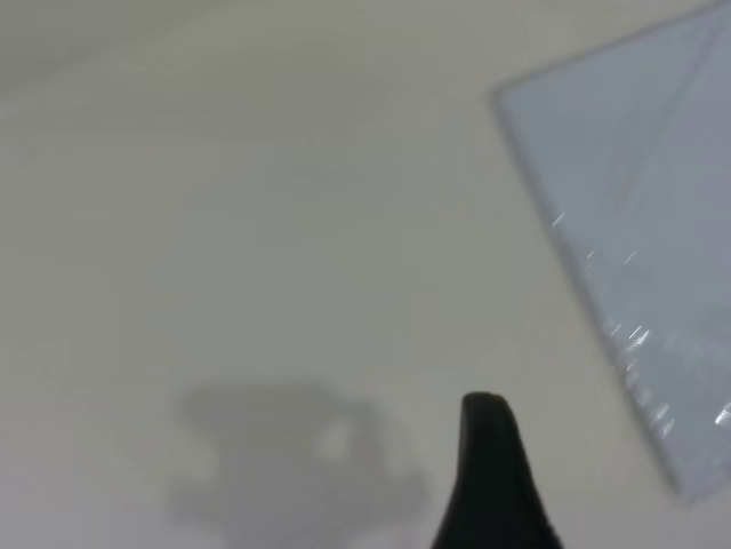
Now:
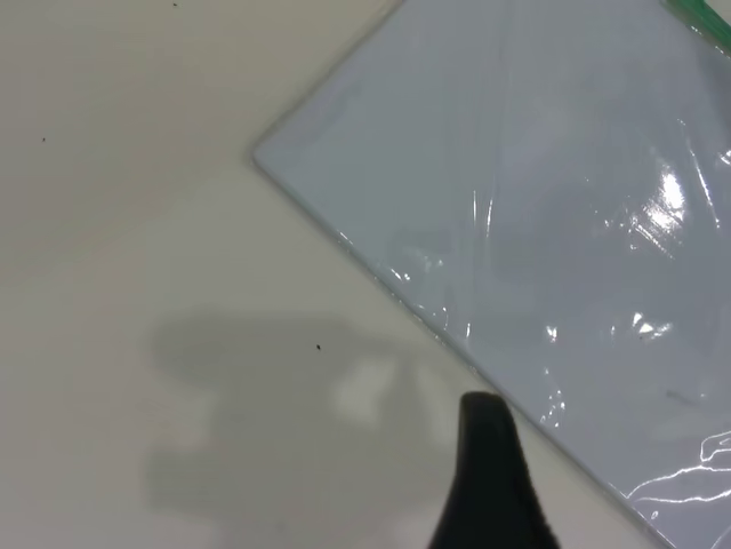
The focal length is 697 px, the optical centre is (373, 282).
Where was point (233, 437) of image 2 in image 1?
[410, 261]
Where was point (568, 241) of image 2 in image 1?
[672, 234]
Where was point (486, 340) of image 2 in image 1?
[592, 272]
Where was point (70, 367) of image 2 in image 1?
[332, 179]
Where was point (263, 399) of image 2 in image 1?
[436, 247]
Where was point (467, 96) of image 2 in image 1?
[639, 117]
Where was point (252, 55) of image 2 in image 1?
[511, 42]
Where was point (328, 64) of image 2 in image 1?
[556, 64]
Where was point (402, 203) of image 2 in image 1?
[570, 165]
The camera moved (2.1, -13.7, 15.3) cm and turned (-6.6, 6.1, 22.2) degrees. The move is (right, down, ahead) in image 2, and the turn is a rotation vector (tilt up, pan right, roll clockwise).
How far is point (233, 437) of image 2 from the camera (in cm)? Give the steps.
In image 1: (410, 261)
Lens distortion: small
Without the rotation = (410, 261) rotated by (6.6, -6.1, -22.2) degrees = (311, 184)
Parallax in y = 184 − 437 = -253 px
Pixels from centre = 184 − 282 = -98 px
Depth = (focal length × move down − pixels from centre × move ahead) ÷ parallax = (697 × (-13.7) − (-98) × 15.3) ÷ (-253) = (-9548.9 − (-1499.4)) ÷ (-253) = -8049.5 ÷ (-253) = 31.8 cm
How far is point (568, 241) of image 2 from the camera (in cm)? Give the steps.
In image 1: (672, 234)
Lens distortion: small
Without the rotation = (672, 234) rotated by (6.6, -6.1, -22.2) degrees = (541, 63)
Parallax in y = 63 − 241 = -178 px
Pixels from centre = 63 − 282 = -219 px
Depth = (focal length × move down − pixels from centre × move ahead) ÷ parallax = (697 × (-13.7) − (-219) × 15.3) ÷ (-178) = (-9548.9 − (-3350.7)) ÷ (-178) = -6198.2 ÷ (-178) = 34.8 cm
